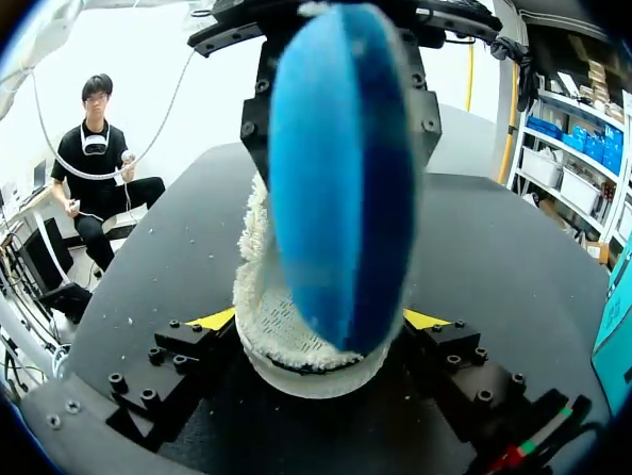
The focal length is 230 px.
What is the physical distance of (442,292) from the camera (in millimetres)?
140

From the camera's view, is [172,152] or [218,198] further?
[172,152]

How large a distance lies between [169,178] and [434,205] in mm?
1678

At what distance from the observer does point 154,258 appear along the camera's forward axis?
0.534ft

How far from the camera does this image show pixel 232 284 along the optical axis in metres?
0.14

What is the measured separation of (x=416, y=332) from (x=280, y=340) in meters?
0.06

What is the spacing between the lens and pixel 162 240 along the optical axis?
18.6 centimetres

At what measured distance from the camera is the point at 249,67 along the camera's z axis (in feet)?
3.58

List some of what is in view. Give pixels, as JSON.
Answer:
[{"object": "blue insole", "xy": [341, 172]}]

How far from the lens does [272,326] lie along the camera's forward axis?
0.230ft

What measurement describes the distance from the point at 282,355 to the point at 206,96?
1.59m

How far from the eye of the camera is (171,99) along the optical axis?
1.05 metres

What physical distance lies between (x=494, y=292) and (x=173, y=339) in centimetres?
20.6

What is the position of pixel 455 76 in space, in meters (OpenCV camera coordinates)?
(0.966, -1.109, 1.018)

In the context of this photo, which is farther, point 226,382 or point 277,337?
point 226,382

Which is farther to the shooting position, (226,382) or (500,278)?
(500,278)

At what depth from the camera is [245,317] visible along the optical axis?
0.237ft

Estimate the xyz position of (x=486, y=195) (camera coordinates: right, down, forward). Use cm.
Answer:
(30.4, -7.3, 31.0)
